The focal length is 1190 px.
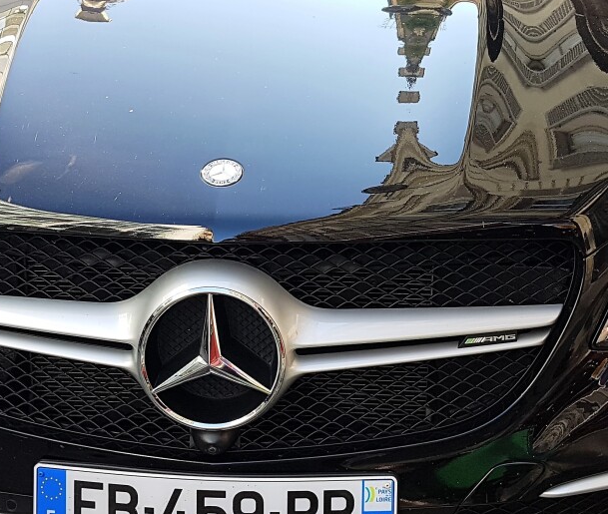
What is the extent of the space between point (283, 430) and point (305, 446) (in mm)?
41

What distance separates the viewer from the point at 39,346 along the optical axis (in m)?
1.76

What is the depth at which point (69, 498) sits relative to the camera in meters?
1.76

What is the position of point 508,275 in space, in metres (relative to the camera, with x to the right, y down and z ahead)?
(0.30, 0.03, 1.76)

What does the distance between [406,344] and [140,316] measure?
0.39m

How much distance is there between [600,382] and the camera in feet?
5.79

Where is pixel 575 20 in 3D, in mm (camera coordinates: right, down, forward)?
(520, -453, 2274)

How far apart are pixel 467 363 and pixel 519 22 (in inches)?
31.8

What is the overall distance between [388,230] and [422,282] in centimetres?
10

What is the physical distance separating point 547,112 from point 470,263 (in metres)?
0.36

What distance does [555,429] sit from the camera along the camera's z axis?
1.76 metres

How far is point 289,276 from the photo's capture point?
1.74 m

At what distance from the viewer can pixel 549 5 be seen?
234 centimetres

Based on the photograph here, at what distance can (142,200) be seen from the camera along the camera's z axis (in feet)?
5.80

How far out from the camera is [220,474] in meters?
1.75

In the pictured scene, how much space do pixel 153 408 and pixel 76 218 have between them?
30cm

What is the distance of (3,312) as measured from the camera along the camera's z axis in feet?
5.81

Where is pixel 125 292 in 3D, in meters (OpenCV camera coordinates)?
(-0.26, 0.05, 1.75)
